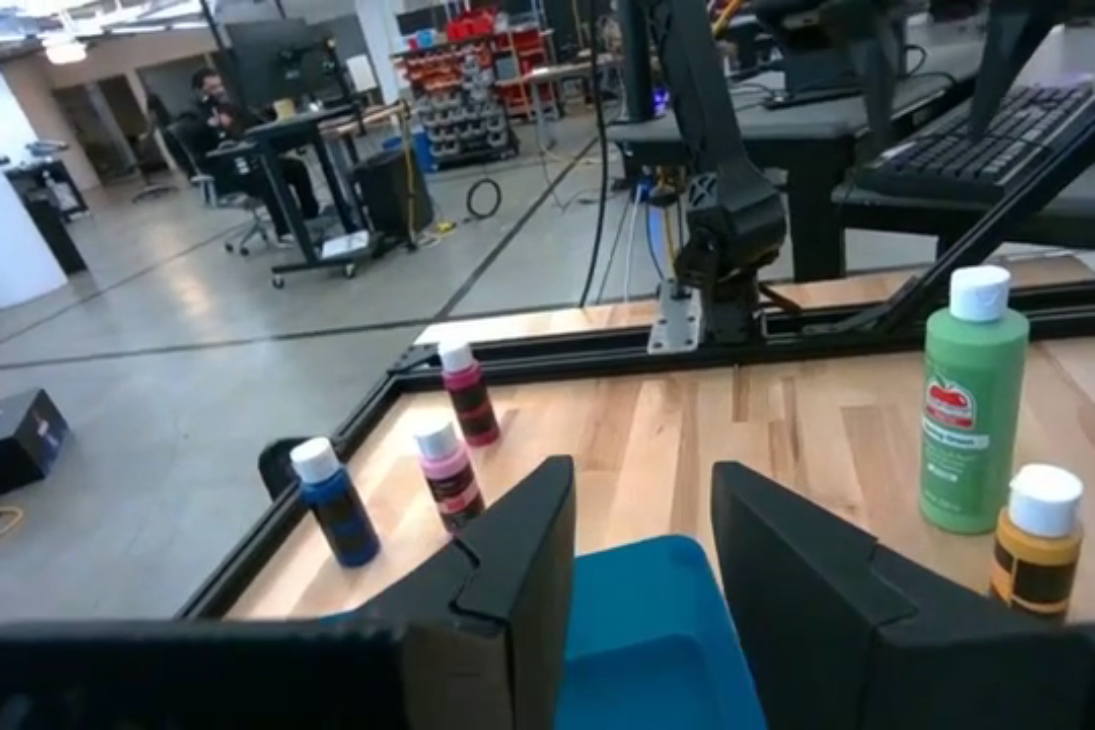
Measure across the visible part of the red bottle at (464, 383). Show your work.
True size ~ 10.1 cm
Opposite edges: (452, 341), (483, 444)
Size in the image = sqrt((483 - 452)**2 + (444 - 341)**2) = 108 px
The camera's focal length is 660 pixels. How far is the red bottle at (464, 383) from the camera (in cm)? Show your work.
Depth = focal length * true size / size in the image = 660 * 10.1 / 108 = 61.7 cm
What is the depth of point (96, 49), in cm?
531.6
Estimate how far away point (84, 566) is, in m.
2.040
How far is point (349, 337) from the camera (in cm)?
325.2
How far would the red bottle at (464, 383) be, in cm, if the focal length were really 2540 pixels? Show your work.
Depth = focal length * true size / size in the image = 2540 * 10.1 / 108 = 237.5 cm
